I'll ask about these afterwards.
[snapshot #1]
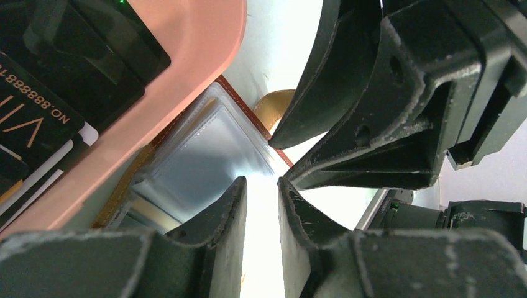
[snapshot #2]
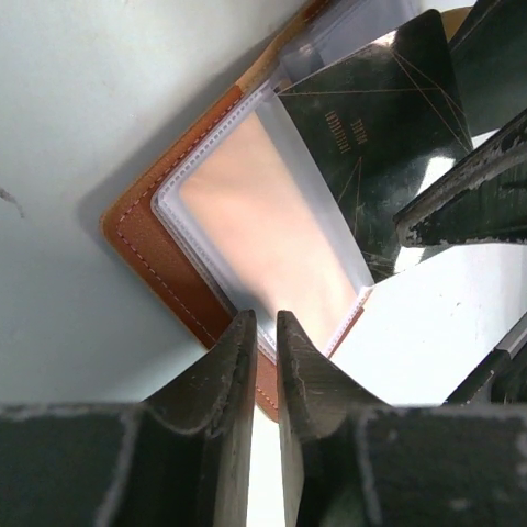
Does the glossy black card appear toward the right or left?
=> Right
